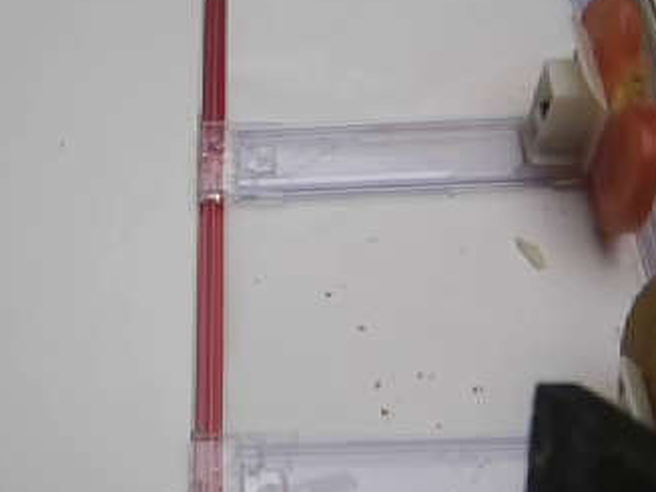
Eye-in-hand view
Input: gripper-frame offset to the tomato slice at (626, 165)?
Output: 139 mm right, 32 mm down, 216 mm forward
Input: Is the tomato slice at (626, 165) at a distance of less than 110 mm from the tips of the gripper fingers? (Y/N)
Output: N
